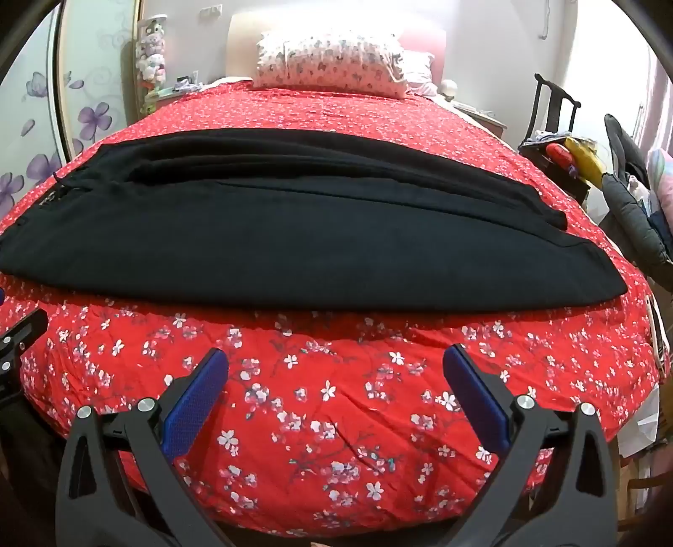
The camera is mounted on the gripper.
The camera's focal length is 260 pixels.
Prompt: I'd like the distance from the camera to the spot at column 443, row 402. Report lengths in cm.
Response: 11.9

Prompt: Need the camera-distance difference: the spot at column 226, row 274 minus the spot at column 383, row 468. Report lengths in cm.
Response: 5.8

Prompt: How far is the spot at column 205, row 218 from where the picture was taken, in cm?
Response: 19.6

Prompt: Can you tell me which is farther away, the spot at column 131, row 204 or the spot at column 484, row 402?
Response: spot at column 131, row 204

Prompt: How far away from the viewer does the spot at column 263, row 91 sit, in cm?
Response: 86.6

Prompt: Measure the spot at column 484, row 402 to the spot at column 263, row 91, straight line. Report lengths in cm.
Response: 119.3

